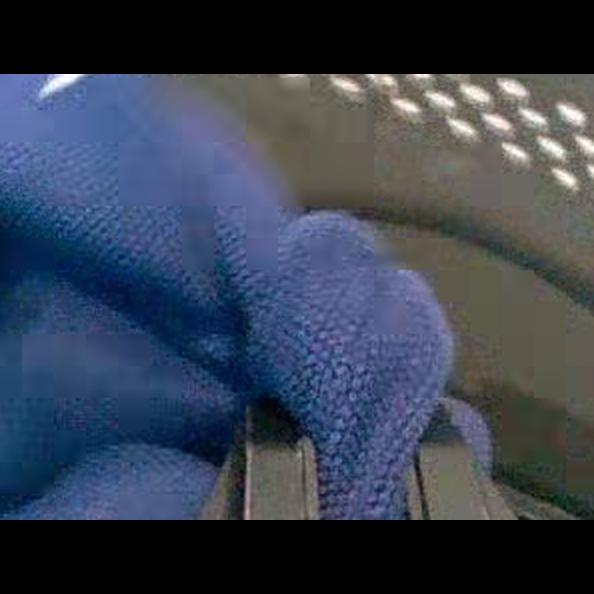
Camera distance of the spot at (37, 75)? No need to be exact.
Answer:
approx. 0.11 meters
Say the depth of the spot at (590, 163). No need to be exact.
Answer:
approx. 0.28 meters
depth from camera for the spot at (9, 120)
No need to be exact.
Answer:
approx. 0.10 meters
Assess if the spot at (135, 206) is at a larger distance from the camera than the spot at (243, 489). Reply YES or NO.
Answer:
YES
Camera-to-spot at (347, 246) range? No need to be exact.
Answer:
approx. 0.10 meters
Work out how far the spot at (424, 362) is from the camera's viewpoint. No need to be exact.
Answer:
approx. 0.08 meters
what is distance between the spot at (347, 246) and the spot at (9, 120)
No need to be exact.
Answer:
approx. 0.05 meters
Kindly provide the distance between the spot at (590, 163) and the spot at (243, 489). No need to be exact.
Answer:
approx. 0.24 meters
